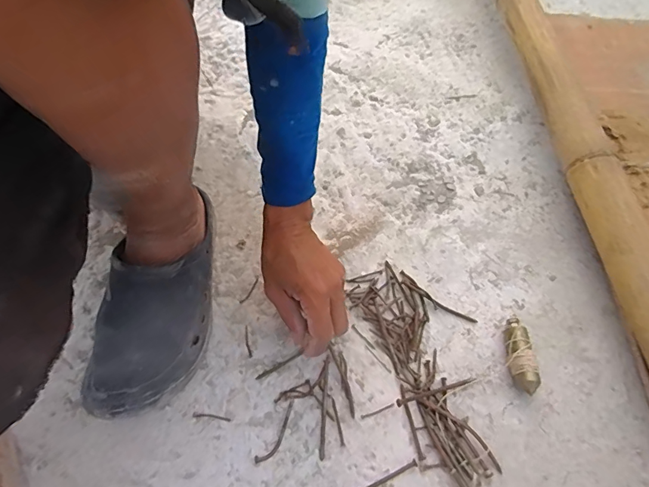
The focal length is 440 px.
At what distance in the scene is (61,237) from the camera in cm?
27.1

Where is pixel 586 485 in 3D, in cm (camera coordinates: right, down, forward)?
(25.6, 23.6, 42.6)

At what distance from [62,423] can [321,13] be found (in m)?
0.465

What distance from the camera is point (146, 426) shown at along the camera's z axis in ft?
1.435

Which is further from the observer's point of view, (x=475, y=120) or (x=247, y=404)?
(x=475, y=120)

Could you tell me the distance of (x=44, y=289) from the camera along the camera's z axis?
0.827 ft

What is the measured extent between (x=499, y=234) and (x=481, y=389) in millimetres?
204

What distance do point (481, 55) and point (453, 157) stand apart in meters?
0.259

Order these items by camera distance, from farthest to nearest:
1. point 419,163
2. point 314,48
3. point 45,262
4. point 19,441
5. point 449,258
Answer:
1. point 419,163
2. point 449,258
3. point 19,441
4. point 314,48
5. point 45,262

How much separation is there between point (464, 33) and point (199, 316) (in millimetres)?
680

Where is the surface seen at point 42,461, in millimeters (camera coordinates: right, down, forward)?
(-273, 211, 422)

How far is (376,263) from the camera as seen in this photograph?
1.778ft

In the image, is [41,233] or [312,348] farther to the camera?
[312,348]

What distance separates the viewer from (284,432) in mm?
441

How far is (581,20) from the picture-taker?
78.4cm

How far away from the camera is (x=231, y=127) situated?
0.647 m

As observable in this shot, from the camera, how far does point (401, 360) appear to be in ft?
1.579

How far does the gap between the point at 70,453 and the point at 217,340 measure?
172mm

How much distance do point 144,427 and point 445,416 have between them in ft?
1.004

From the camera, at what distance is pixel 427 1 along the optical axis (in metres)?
0.837

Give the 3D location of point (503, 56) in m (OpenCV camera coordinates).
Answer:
(0.315, -0.329, 0.769)

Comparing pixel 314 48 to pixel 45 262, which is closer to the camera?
pixel 45 262

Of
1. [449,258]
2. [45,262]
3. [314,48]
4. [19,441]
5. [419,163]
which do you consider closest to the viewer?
[45,262]
